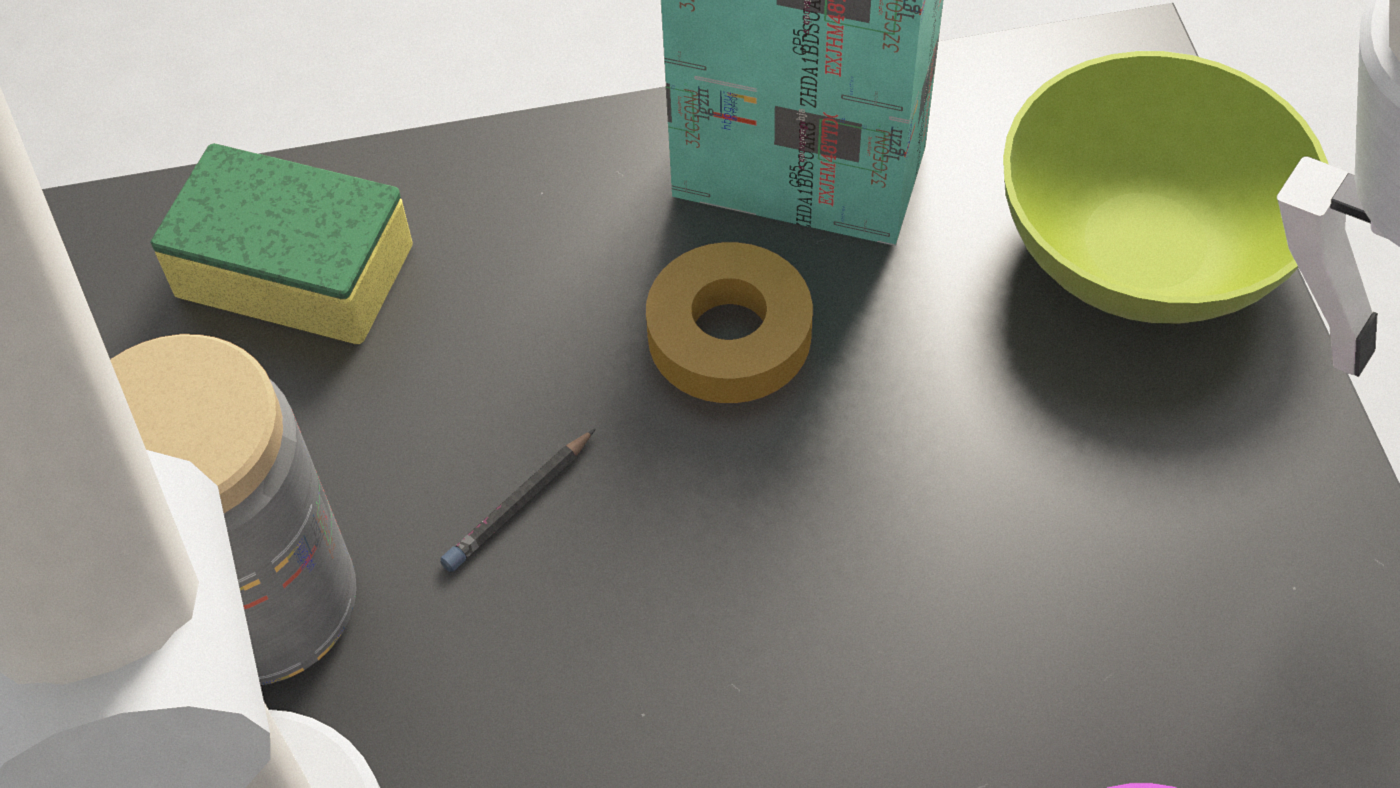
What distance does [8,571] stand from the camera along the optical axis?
0.410 meters

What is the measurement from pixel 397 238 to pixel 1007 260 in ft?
0.878

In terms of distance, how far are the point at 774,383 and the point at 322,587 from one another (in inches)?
8.16

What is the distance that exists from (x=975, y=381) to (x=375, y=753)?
11.38 inches

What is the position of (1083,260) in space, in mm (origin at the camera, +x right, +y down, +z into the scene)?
(168, -58, 798)

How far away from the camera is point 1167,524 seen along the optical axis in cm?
73.2

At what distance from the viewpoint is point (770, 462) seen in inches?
29.60

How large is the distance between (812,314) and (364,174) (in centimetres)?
21.9

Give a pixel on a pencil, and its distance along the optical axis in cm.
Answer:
(513, 504), 73.6 cm

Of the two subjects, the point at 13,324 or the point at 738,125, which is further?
the point at 738,125

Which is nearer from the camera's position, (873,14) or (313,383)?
(873,14)

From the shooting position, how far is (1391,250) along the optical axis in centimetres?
178.4

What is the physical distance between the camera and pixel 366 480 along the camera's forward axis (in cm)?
75.2

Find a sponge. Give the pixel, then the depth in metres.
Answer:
(284, 242), 0.770 metres

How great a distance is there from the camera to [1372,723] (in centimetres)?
68.4

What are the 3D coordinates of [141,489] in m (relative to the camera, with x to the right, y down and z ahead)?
(-0.131, 0.022, 0.429)

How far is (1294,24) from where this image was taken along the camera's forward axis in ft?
6.393

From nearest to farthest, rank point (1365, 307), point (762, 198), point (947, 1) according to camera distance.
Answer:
1. point (1365, 307)
2. point (762, 198)
3. point (947, 1)

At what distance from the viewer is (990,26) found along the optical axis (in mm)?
1958
